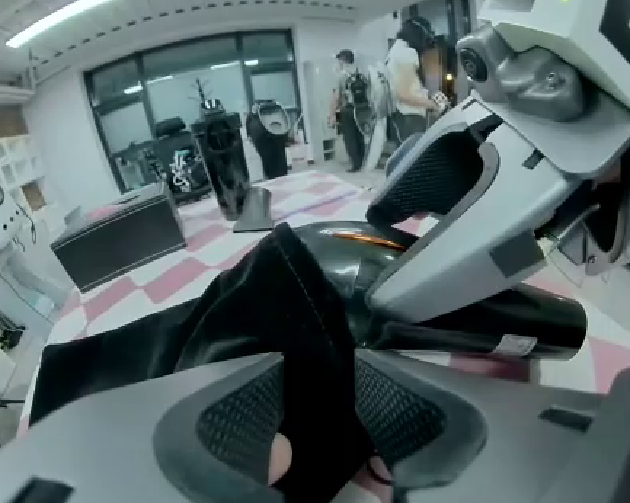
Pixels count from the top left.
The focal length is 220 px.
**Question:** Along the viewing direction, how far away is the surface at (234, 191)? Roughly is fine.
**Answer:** Roughly 0.4 m from the viewpoint.

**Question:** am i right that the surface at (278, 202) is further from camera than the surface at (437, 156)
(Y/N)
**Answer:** Y

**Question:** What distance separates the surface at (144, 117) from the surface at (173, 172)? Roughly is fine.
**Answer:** Roughly 1.9 m in a straight line.

